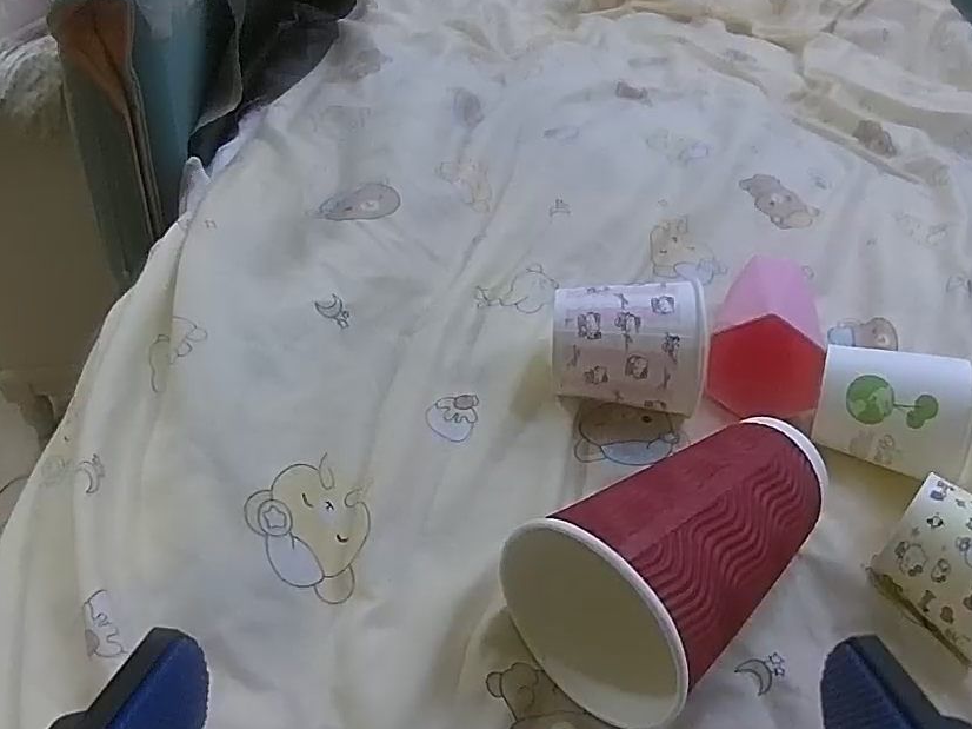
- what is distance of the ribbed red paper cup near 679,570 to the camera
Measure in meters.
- Around 0.224 m.
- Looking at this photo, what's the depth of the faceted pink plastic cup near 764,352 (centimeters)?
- Approximately 35.2 cm.
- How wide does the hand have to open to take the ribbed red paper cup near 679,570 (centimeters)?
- roughly 7.2 cm
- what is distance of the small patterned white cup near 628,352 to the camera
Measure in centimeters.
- Its depth is about 33.4 cm.
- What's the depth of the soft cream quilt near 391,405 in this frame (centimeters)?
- It's about 34.9 cm away.
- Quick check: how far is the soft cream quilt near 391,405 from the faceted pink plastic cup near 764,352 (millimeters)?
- About 189 mm apart.
